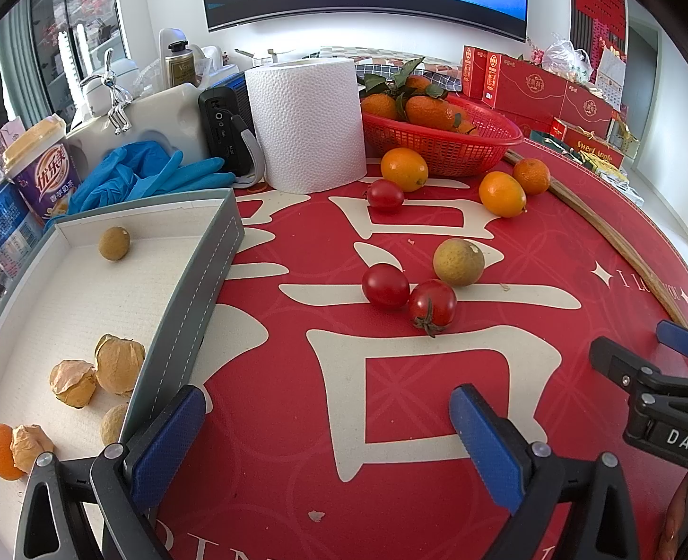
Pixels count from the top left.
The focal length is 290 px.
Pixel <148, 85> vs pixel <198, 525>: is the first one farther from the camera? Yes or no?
yes
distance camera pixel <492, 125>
Maybe 0.252 m.
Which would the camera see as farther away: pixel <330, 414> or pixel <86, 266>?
Farther: pixel <86, 266>
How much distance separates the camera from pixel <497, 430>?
Approximately 0.072 m.
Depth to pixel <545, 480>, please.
Looks like 0.047 m.
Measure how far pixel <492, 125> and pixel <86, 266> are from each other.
Estimated: 0.409 m.
